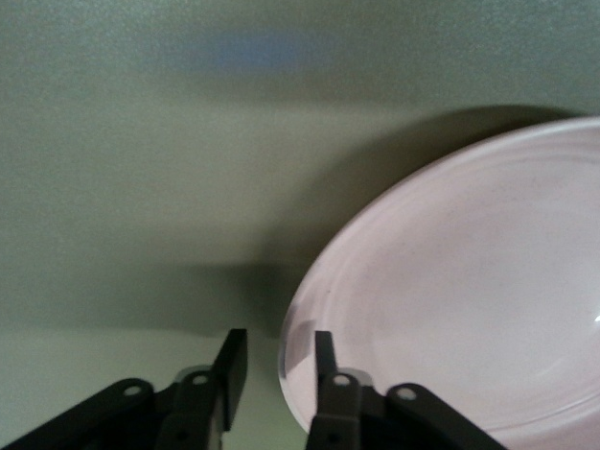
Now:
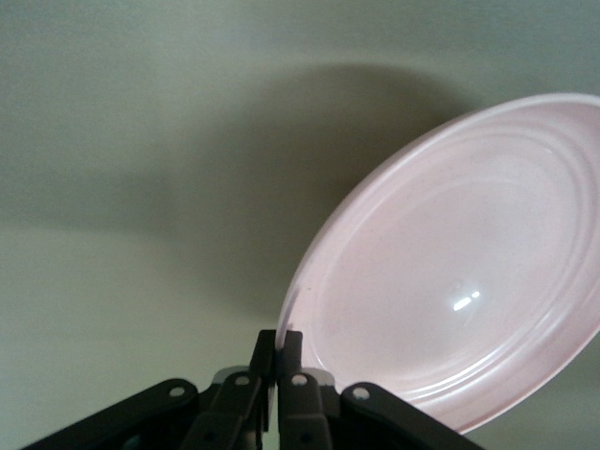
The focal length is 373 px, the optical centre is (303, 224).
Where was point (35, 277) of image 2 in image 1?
[67, 364]
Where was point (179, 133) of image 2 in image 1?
[312, 149]
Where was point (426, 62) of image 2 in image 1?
out of view
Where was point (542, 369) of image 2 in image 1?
out of view
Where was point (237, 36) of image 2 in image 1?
out of view
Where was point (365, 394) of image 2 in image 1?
on the gripper
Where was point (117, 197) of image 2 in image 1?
[198, 250]
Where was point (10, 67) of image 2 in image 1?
[51, 41]
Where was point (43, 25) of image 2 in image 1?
out of view
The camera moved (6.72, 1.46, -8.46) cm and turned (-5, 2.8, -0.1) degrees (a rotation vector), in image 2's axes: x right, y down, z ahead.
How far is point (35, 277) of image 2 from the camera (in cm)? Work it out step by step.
In image 1: (67, 364)
Lens distortion: small
Corrected for the turn = (67, 364) rotated by (5, -2.8, 0.1) degrees = (48, 331)
Parallax in y = 331 − 277 = 54 px
Pixels from centre = 331 − 224 = 107 px
Depth = (focal length × move down − pixels from centre × move ahead) / parallax = (373 × 1.46 − 107 × (-8.46)) / 54 = (544.58 − (-905.22)) / 54 = 1449.8 / 54 = 26.8 cm
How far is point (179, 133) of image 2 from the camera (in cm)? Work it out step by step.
In image 1: (312, 149)
Lens distortion: small
Corrected for the turn = (312, 149) rotated by (5, -2.8, 0.1) degrees = (294, 114)
Parallax in x = 294 − 179 = 115 px
Pixels from centre = 294 − 303 = -9 px
Depth = (focal length × move right − pixels from centre × move ahead) / parallax = (373 × 6.72 − (-9) × (-8.46)) / 115 = (2506.56 − 76.14) / 115 = 2430.42 / 115 = 21.1 cm
